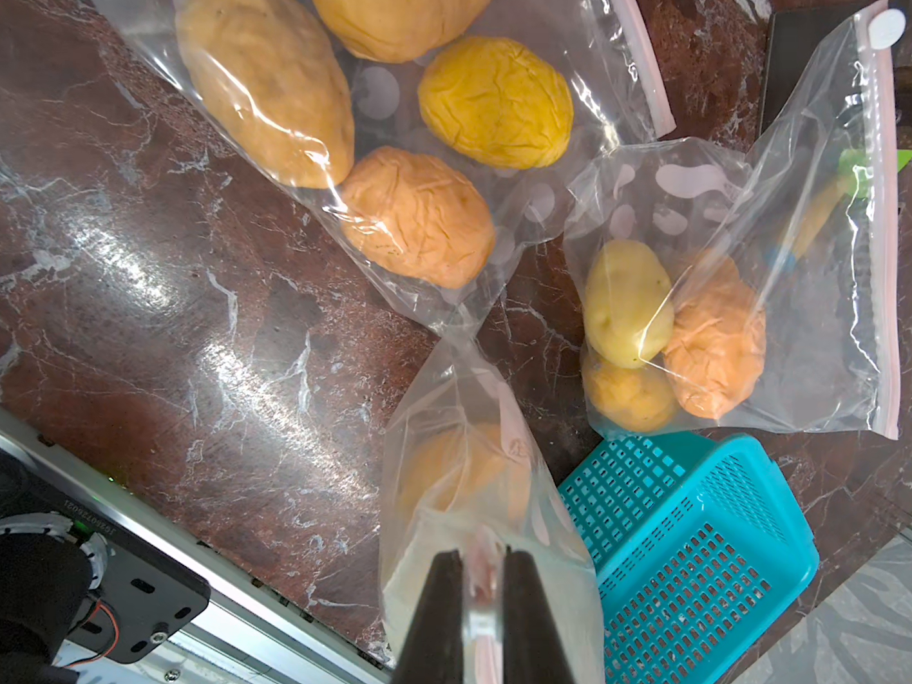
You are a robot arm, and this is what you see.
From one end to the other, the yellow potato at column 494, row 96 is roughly 8.3 centimetres.
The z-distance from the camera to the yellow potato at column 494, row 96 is 21.8 centimetres.
